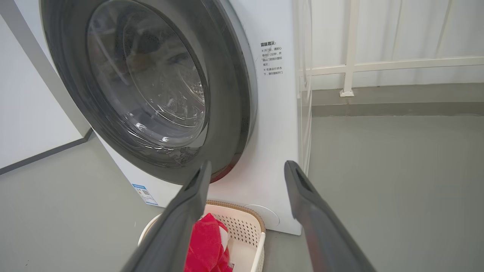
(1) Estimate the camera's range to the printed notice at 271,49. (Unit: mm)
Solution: 275
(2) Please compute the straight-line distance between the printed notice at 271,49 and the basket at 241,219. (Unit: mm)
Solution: 409
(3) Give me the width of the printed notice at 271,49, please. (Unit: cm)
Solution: 3.1
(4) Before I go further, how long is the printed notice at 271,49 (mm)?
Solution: 49
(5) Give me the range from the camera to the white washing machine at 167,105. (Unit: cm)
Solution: 46.5
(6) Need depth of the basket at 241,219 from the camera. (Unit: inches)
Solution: 19.0
